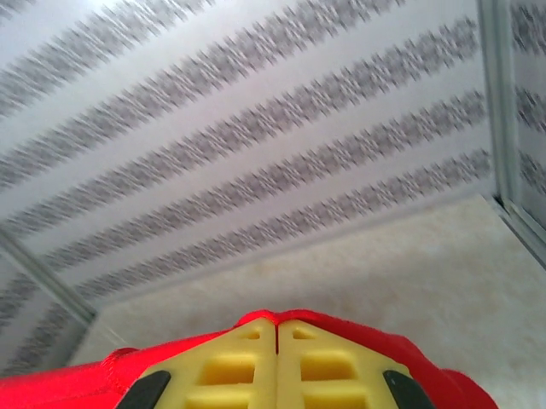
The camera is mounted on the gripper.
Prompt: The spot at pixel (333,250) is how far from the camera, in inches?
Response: 31.8 in.

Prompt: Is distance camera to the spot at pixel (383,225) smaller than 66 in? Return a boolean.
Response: True

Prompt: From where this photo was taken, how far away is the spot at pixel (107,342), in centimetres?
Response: 89.2 cm.

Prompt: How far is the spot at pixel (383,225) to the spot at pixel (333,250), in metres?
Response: 0.132 m.

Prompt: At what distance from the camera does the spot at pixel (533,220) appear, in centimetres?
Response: 66.0 cm.

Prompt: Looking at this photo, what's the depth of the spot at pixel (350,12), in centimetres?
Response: 57.8 cm.

